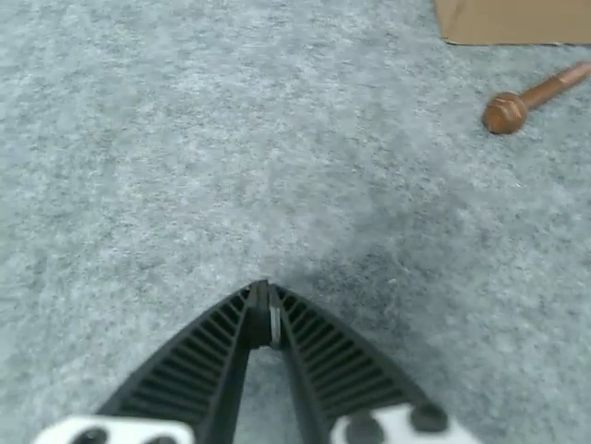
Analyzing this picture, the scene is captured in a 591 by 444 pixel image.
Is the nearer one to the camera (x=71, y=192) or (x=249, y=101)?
(x=71, y=192)

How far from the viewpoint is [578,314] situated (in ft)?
0.560

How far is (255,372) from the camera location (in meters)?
0.155

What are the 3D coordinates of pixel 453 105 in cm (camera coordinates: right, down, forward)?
(8.1, -5.9, 21.1)

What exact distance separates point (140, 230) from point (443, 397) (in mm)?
136

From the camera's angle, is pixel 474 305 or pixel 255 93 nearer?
pixel 474 305

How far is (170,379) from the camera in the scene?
90 millimetres

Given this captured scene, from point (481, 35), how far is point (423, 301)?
0.155 meters

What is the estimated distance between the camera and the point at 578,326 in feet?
0.553

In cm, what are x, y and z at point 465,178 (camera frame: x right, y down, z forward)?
(8.0, -2.0, 19.4)

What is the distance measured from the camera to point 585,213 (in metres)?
0.190

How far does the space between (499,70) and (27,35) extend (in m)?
0.249

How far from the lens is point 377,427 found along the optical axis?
0.074 meters

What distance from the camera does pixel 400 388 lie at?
0.274ft

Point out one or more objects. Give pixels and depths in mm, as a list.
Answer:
- bolt [535, 95]: 202 mm

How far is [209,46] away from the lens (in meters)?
0.219

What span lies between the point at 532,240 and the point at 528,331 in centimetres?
4.0
